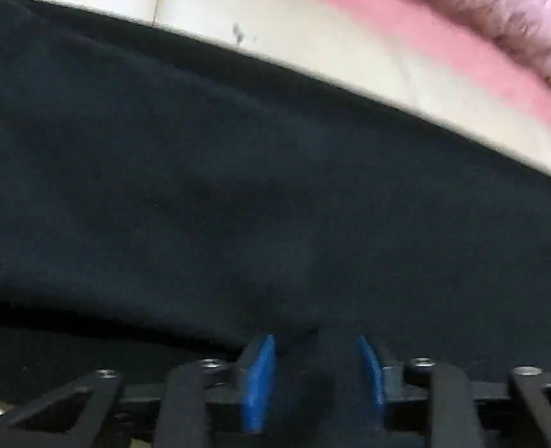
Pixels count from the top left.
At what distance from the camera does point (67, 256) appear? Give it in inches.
5.9 inches.
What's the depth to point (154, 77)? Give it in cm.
About 19.5 centimeters from the camera.
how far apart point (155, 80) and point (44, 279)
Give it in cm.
Somewhere around 9.7 centimeters.
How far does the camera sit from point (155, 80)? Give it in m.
Somewhere near 0.194 meters.
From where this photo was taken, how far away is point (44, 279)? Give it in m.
That's 0.142 meters.
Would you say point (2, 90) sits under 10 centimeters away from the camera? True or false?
False
